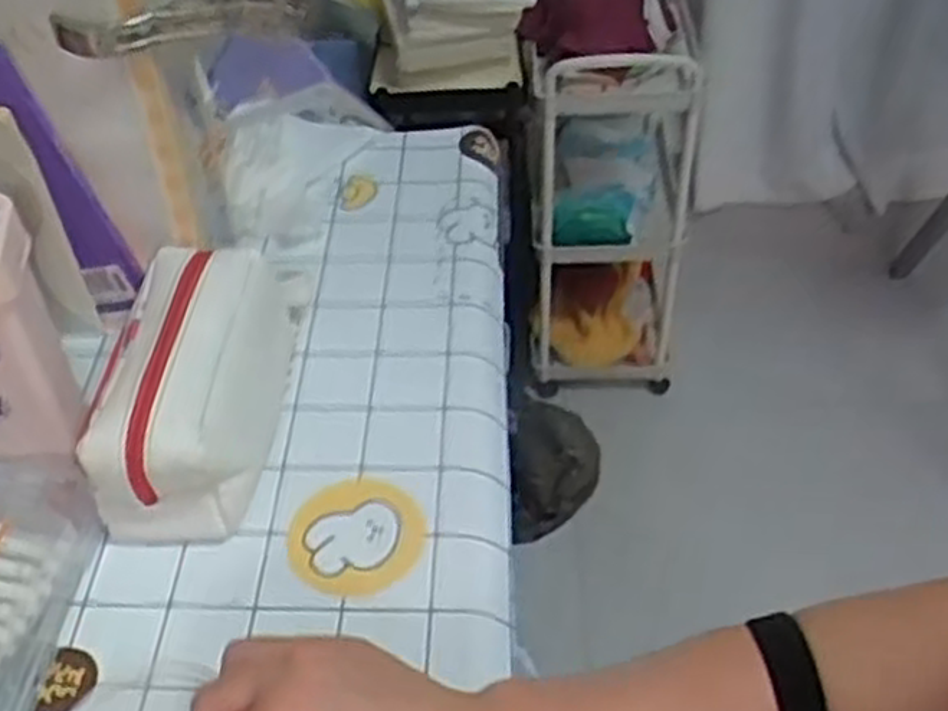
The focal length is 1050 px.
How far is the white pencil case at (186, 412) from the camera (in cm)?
64.6
